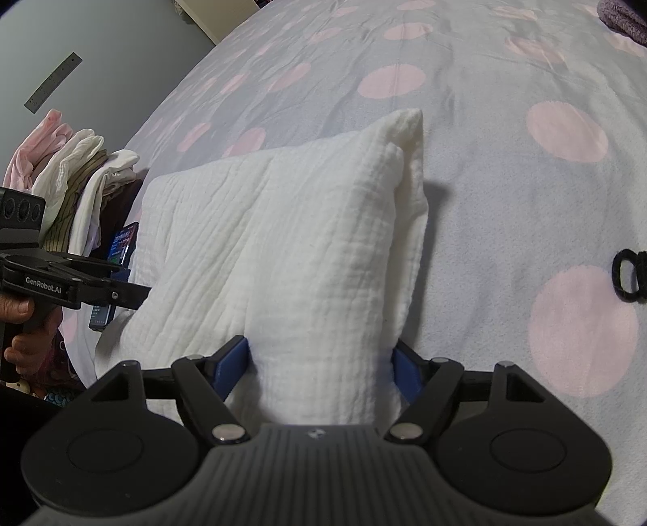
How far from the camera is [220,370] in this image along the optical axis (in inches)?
3.57

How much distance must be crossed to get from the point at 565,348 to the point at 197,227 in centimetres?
21.2

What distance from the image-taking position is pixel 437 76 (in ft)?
0.76

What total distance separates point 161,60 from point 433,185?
7.268 ft

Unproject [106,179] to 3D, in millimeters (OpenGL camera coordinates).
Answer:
(-362, 156, -391)

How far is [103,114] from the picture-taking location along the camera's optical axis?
4.067 ft

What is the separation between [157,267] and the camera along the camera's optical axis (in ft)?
0.59

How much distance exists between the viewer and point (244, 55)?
1.854ft

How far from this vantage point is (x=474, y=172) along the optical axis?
0.17 meters

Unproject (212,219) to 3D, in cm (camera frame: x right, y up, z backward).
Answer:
(-6.3, 3.0, -16.1)

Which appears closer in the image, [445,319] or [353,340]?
[353,340]

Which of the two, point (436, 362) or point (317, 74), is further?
point (317, 74)

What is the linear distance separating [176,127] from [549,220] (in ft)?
2.11

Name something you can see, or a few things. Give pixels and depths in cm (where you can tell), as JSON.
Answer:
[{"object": "cloth", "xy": [303, 251], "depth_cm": 10.9}, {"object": "phone", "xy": [119, 259]}, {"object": "black hair tie", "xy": [631, 275]}]

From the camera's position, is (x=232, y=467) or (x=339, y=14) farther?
(x=339, y=14)

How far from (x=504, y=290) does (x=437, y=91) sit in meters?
0.19

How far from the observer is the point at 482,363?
13.0 cm

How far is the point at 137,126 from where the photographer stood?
1.46 meters
